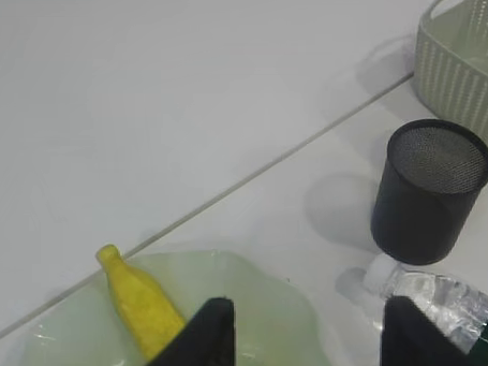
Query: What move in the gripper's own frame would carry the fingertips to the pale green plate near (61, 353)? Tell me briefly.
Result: 170 mm left, 164 mm down and 206 mm forward.
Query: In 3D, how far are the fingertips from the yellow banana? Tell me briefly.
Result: Estimated at 286 mm.
